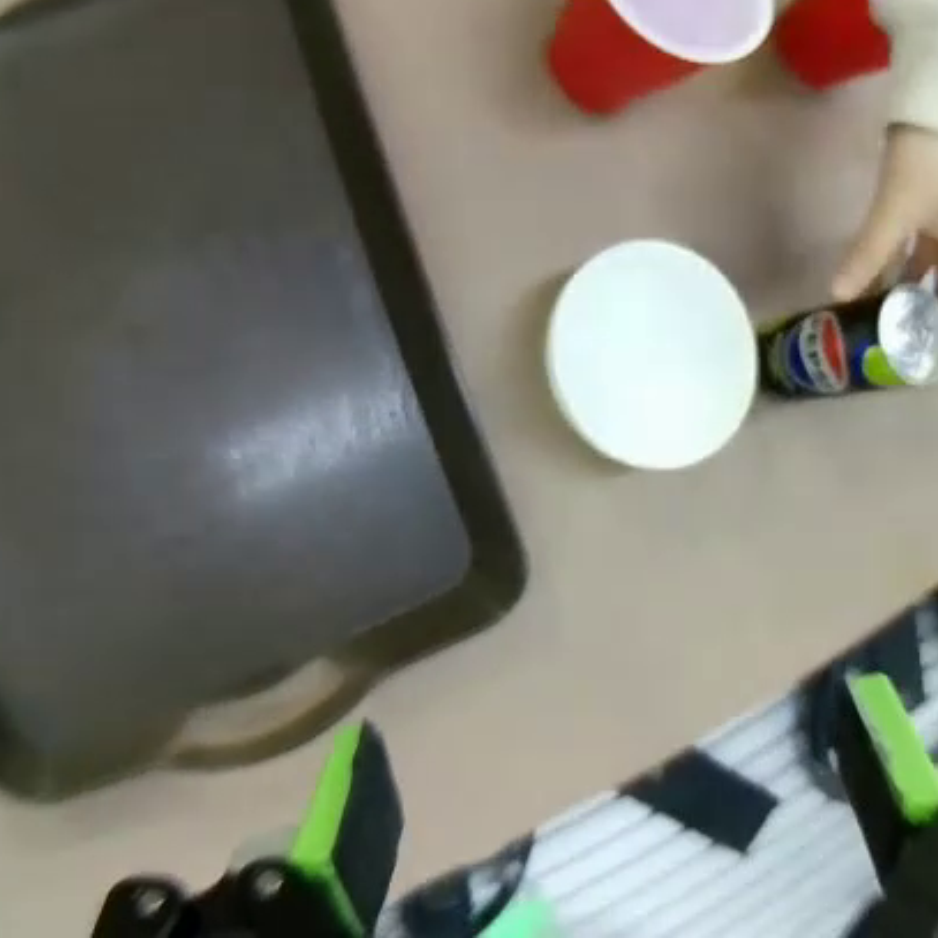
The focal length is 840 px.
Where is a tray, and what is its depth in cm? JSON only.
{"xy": [176, 464], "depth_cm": 35.4}
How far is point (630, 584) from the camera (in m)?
0.440
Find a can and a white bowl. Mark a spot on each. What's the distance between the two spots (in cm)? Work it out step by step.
Can: pixel (888, 339), depth ≈ 37.9 cm
White bowl: pixel (653, 351), depth ≈ 41.2 cm
Offset in the image plane ≈ 11.1 cm
Depth offset = 41.2 - 37.9 = 3.3 cm
Distance = √(offset in the image plane² + depth offset²) = √(11.1² + 3.3²) = 11.6 cm
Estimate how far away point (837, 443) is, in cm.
50.2
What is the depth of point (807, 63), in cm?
49.6
